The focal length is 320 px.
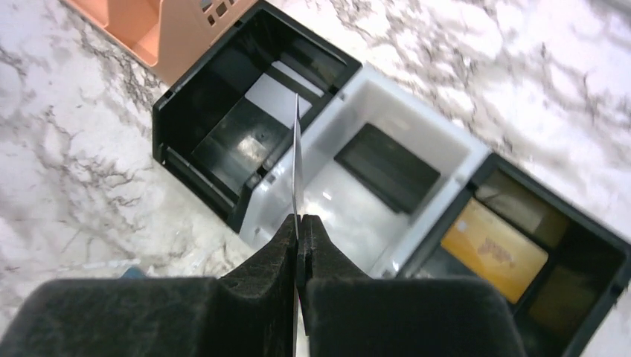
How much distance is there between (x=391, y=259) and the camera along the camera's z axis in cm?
22.9

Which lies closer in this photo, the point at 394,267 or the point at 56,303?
the point at 56,303

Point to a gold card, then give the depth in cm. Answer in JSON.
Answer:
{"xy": [495, 249], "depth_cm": 29.4}

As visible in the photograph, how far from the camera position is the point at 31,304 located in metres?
0.032

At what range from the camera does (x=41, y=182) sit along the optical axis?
0.355 m

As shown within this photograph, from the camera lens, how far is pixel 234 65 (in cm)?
31.4

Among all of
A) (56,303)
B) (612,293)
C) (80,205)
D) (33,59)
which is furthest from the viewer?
(33,59)

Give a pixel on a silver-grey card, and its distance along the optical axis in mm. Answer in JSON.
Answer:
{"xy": [279, 97], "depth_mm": 352}

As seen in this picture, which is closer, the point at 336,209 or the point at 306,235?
the point at 306,235

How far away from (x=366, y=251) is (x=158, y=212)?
216 mm

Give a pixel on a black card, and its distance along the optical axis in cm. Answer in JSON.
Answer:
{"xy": [387, 167], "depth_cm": 32.0}

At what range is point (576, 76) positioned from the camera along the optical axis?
0.332 meters

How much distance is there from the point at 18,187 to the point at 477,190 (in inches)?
18.38

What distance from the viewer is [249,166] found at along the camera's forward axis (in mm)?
336

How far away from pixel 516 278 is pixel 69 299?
334 millimetres

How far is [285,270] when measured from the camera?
3.38 inches

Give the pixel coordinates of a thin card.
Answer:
[298, 163]

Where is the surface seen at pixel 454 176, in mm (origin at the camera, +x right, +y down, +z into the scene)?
(101, -3, 238)

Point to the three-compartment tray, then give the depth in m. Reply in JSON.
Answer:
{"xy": [338, 97], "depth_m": 0.263}

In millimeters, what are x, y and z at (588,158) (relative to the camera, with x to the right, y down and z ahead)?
(264, -21, 311)

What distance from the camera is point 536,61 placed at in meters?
0.341

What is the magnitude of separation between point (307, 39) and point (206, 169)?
6.49 inches
